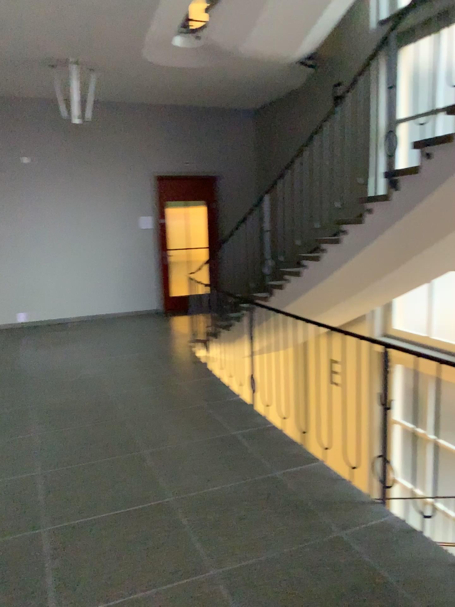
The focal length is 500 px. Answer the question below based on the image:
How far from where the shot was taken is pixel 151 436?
3721mm

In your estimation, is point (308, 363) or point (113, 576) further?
point (308, 363)

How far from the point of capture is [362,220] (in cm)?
389

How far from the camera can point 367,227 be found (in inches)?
151

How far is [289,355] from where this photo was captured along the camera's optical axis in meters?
3.57

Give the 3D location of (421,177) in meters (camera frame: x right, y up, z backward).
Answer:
(1.29, 0.78, -3.31)

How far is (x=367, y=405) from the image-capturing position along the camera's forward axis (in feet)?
9.15

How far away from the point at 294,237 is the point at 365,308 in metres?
1.01

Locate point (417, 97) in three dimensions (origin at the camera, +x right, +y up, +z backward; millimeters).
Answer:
(1231, 1288, -3248)

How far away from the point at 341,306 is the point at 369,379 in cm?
222

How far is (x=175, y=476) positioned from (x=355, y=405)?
1186mm

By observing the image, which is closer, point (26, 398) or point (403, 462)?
point (403, 462)

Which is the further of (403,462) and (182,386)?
(182,386)

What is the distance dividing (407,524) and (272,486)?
30.7 inches

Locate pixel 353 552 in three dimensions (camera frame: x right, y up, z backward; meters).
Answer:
(0.60, -1.20, -2.37)

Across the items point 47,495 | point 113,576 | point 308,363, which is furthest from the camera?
point 308,363

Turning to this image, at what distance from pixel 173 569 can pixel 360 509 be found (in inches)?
41.1

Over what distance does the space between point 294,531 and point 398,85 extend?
112 inches

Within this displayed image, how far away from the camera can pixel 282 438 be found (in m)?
3.65

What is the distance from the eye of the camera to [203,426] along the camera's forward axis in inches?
153

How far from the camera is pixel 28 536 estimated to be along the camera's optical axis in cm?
256

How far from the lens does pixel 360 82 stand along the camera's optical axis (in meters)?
3.73

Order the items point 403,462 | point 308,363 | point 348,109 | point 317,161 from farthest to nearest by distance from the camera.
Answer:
point 317,161, point 348,109, point 308,363, point 403,462
